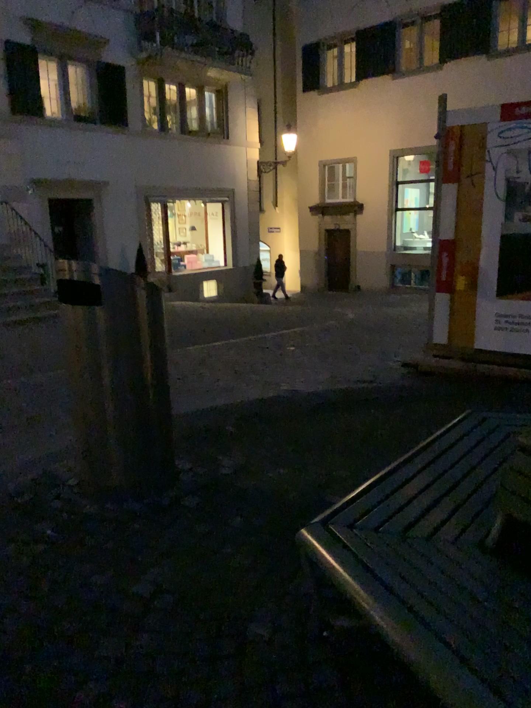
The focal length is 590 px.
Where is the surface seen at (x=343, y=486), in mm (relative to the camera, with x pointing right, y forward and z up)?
(406, 3037, -726)

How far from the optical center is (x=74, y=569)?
7.60 ft

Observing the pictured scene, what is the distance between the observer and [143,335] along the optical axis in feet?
9.04

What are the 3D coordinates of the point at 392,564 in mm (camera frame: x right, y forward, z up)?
(353, 1614, -599)

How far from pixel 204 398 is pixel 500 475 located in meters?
2.84

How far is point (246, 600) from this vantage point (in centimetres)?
209

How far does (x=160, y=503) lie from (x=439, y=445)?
1.35m

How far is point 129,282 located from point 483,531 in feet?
5.84

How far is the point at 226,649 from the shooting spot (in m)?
1.86

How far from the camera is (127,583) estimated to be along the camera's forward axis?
2227 mm

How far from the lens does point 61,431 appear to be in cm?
405

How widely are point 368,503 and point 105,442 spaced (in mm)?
1441

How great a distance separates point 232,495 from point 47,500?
901 millimetres

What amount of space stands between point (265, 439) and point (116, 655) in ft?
6.66

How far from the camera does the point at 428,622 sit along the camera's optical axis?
1368 mm

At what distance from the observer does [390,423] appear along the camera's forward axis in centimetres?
402

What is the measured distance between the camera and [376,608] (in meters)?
1.42

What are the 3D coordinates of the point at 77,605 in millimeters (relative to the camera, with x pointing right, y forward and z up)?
(-670, 2107, -930)
